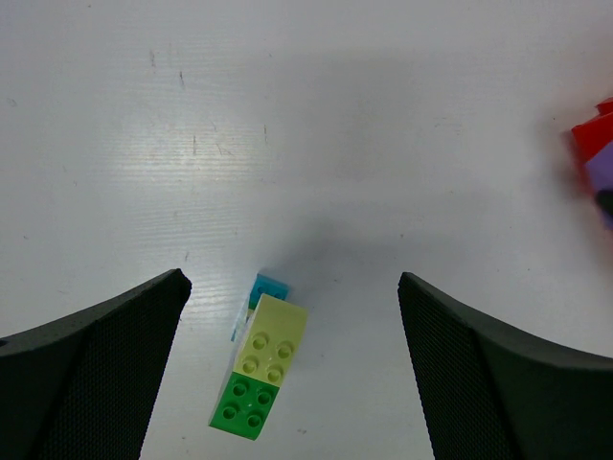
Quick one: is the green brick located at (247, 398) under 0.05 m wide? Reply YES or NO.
YES
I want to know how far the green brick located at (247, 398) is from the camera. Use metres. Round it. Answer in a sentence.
It's about 0.23 m away.
